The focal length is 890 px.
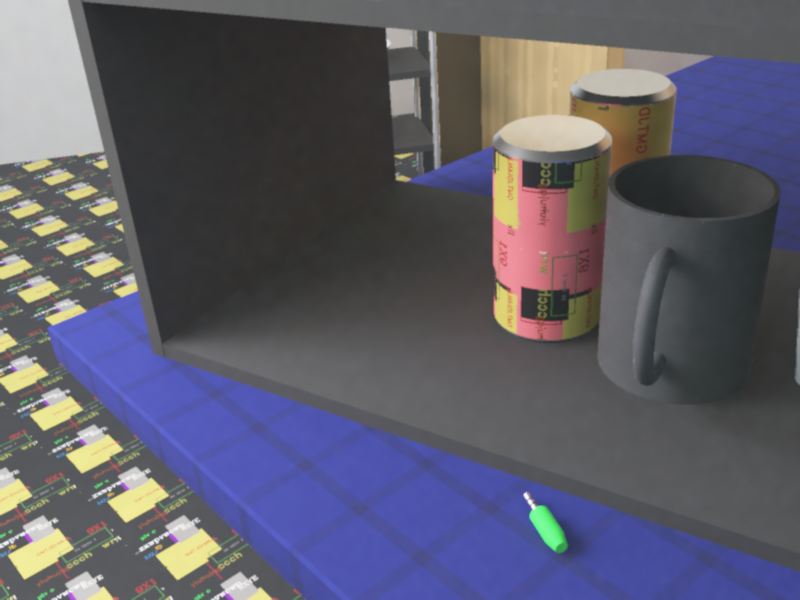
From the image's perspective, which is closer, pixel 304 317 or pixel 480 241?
pixel 304 317

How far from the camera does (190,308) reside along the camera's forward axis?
0.575 metres

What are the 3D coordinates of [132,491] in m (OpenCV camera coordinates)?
(-0.435, 0.312, 1.445)

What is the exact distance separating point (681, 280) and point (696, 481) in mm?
97

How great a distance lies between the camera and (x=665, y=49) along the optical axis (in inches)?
12.31

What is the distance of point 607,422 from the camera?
467mm

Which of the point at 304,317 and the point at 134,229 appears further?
the point at 304,317

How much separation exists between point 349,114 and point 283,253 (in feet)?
0.403

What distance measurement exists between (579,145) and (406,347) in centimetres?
15.8

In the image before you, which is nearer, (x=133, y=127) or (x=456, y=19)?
(x=456, y=19)

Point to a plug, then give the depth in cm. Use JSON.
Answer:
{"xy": [546, 525], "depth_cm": 40.8}

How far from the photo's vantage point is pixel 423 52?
6.954 ft

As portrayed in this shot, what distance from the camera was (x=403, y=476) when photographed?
17.93 inches

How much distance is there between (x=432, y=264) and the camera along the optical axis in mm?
629

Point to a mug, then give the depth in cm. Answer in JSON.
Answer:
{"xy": [698, 275], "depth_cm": 43.6}

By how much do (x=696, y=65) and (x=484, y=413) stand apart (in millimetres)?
709

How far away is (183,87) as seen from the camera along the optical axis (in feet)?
1.729

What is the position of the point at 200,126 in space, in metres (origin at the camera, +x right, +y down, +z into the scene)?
(-0.123, -0.107, 0.547)

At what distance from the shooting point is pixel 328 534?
424mm
